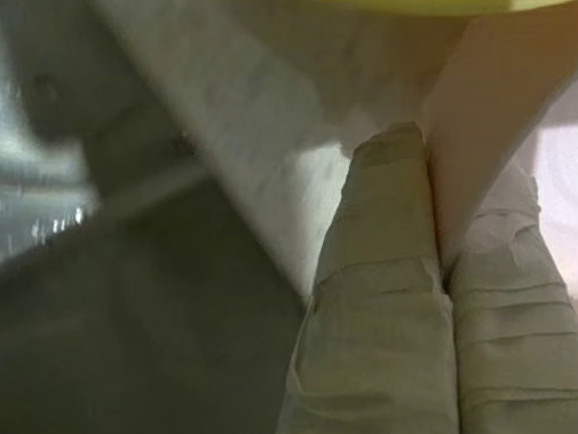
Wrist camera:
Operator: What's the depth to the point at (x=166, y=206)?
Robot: Estimated at 15 inches.
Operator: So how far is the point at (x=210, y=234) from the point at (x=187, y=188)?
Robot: About 1 inch apart.
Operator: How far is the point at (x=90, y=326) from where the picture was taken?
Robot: Somewhere near 15 inches.
